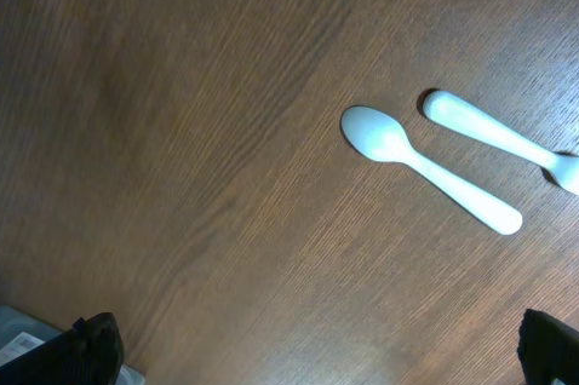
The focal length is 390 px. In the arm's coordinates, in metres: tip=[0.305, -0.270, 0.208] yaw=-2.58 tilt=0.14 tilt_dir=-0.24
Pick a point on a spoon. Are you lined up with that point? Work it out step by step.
Spoon: pixel (374, 132)
Where the gripper would land: (339, 145)
Gap right in the picture ≈ 0.025 m
Gap up in the picture ≈ 0.013 m
Picture right, in the arm's axes = (cos(yaw), sin(yaw)) = (cos(-2.58), sin(-2.58)) = (-0.846, -0.533)
Picture up, in the arm's axes = (-sin(yaw), cos(yaw)) = (0.533, -0.846)
Move = gap right · picture right + gap up · picture up = 0.025 · (-0.846, -0.533) + 0.013 · (0.533, -0.846) = (-0.014, -0.024) m
Target = tip + move = (0.305, -0.270) + (-0.014, -0.024) = (0.291, -0.294) m
Distance to move = √((-0.014)² + (-0.024)²) = 0.028 m
Lined up (within 0.02 m)? 0.028 ≥ 0.02, so no
